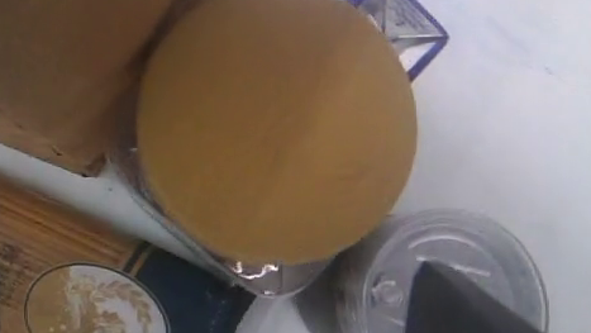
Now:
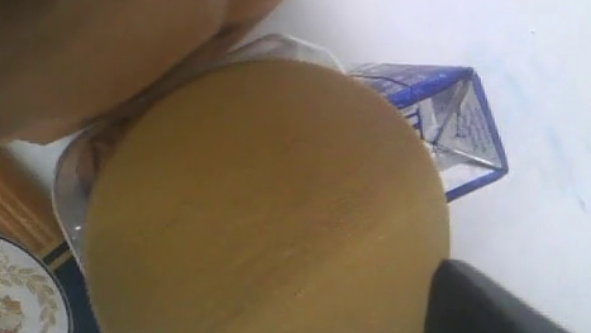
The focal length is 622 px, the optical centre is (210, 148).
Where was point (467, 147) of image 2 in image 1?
[409, 30]
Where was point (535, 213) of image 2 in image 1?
[512, 92]
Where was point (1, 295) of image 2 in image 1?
[100, 312]
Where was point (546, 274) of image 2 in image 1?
[544, 138]
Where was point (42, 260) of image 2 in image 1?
[122, 270]
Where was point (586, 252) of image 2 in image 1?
[570, 108]
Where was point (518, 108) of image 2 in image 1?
[459, 15]
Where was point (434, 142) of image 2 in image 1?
[386, 35]
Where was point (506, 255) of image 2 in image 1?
[504, 134]
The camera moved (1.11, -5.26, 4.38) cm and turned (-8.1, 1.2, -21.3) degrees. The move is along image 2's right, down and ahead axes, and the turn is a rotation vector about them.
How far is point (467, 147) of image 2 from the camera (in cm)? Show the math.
Same point in image 1: (409, 30)
Lens distortion: small
Without the rotation = (409, 30) rotated by (8.1, -1.2, 21.3) degrees = (447, 20)
Disparity in y = 20 - 147 = -127 px
Pixels from centre = 20 - 148 = -128 px
Depth = (focal length * move down - pixels from centre * move ahead) / disparity = (622 * (-5.26) - (-128) * 4.38) / (-127) = (-3271.72 - (-560.64)) / (-127) = -2711.08 / (-127) = 21.3 cm
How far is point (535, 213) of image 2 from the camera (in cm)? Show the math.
Same point in image 1: (512, 92)
Lens distortion: small
Without the rotation = (512, 92) rotated by (8.1, -1.2, 21.3) degrees = (515, 117)
Disparity in y = 117 - 213 = -96 px
Pixels from centre = 117 - 148 = -31 px
Depth = (focal length * move down - pixels from centre * move ahead) / disparity = (622 * (-5.26) - (-31) * 4.38) / (-96) = (-3271.72 - (-135.78)) / (-96) = -3135.94 / (-96) = 32.7 cm
